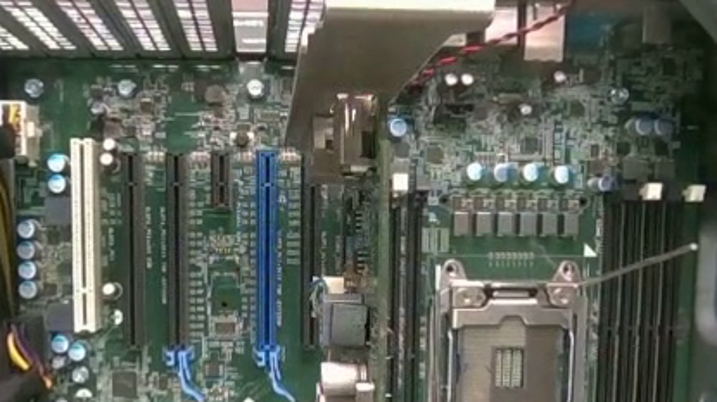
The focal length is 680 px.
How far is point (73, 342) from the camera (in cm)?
31.3
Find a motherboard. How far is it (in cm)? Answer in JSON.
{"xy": [190, 263], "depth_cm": 31.6}
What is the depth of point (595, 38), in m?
0.311
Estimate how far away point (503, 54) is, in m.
0.304
